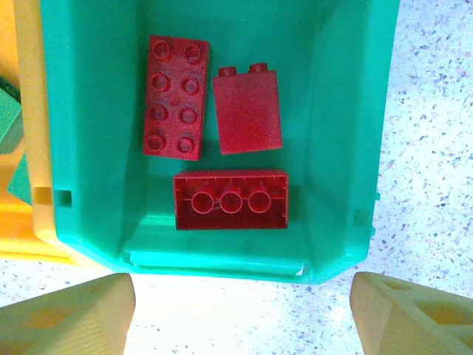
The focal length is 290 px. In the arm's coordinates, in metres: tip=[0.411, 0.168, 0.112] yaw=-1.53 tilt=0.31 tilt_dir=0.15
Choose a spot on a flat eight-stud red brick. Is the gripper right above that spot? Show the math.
Flat eight-stud red brick: pixel (178, 98)
Where the gripper would land: (245, 222)
Error right in the picture ~ -0.034 m
Error up in the picture ~ 0.069 m
Picture right, in the arm's axes = (cos(yaw), sin(yaw)) = (cos(-1.53), sin(-1.53)) = (0.041, -0.999)
Picture up, in the arm's axes = (-sin(yaw), cos(yaw)) = (0.999, 0.041)
Move = error right * picture right + error up * picture up = -0.034 * (0.041, -0.999) + 0.069 * (0.999, 0.041) = (0.068, 0.037) m
New position = tip + move = (0.411, 0.168) + (0.068, 0.037) = (0.479, 0.205) m
Distance to move = sqrt(0.068**2 + 0.037**2) = 0.077 m
Lined up (within 0.02 m)? 0.077 >= 0.02, so no
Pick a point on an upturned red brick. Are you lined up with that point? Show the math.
Upturned red brick: pixel (230, 202)
Where the gripper would land: (245, 222)
Error right in the picture ~ -0.009 m
Error up in the picture ~ 0.012 m
Picture right, in the arm's axes = (cos(yaw), sin(yaw)) = (cos(-1.53), sin(-1.53)) = (0.041, -0.999)
Picture up, in the arm's axes = (-sin(yaw), cos(yaw)) = (0.999, 0.041)
Move = error right * picture right + error up * picture up = -0.009 * (0.041, -0.999) + 0.012 * (0.999, 0.041) = (0.012, 0.009) m
New position = tip + move = (0.411, 0.168) + (0.012, 0.009) = (0.423, 0.177) m
Distance to move = sqrt(0.012**2 + 0.009**2) = 0.015 m
Lined up (within 0.02 m)? 0.015 < 0.02, so yes
